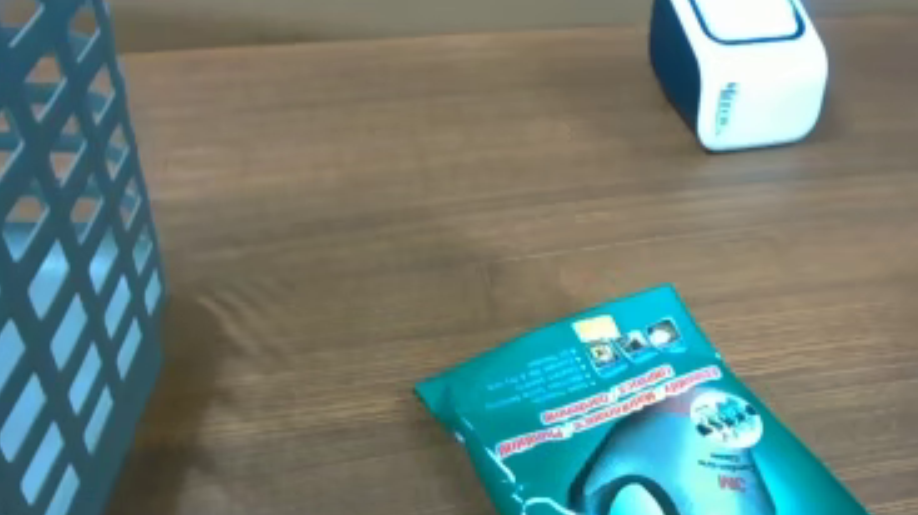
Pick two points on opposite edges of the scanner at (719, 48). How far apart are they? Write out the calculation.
True size ≈ 11.7 cm
Edge pixels: (649, 48), (824, 48)
Apparent size = 824 - 649 = 175 px
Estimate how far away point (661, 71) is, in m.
0.564
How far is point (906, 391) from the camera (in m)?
0.391
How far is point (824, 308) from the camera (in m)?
0.428
